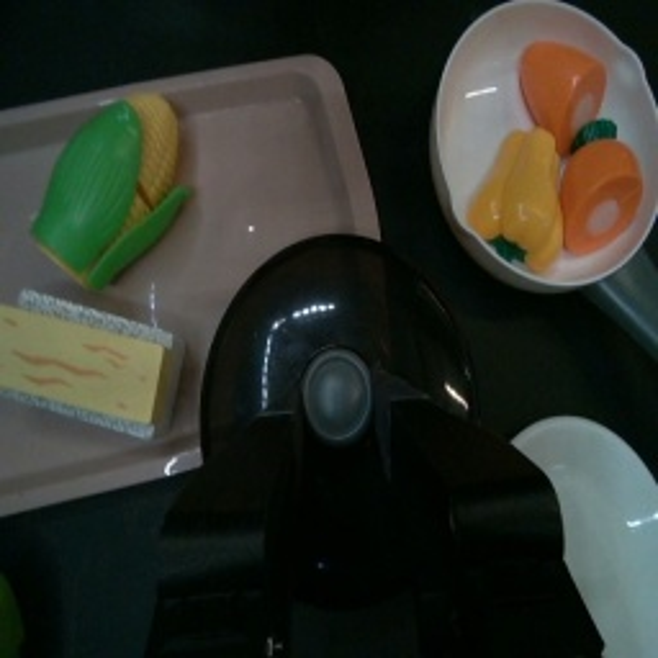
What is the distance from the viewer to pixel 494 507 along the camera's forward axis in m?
0.072

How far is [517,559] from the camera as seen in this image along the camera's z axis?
0.071 m

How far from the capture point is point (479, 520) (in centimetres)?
7.1

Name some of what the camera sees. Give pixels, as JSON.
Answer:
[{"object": "toy corn", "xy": [116, 183]}, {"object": "pot lid", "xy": [335, 389]}, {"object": "white pan", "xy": [474, 132]}, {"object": "yellow cake slice", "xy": [91, 363]}, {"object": "pink tray", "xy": [284, 158]}]
